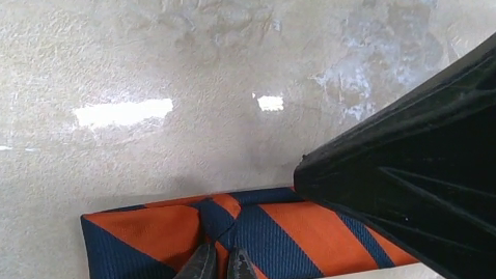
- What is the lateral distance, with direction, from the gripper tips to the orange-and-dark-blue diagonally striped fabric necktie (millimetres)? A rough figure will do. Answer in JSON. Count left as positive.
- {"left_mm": -29}
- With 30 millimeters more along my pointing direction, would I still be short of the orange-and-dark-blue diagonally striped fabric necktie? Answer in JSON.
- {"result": false}
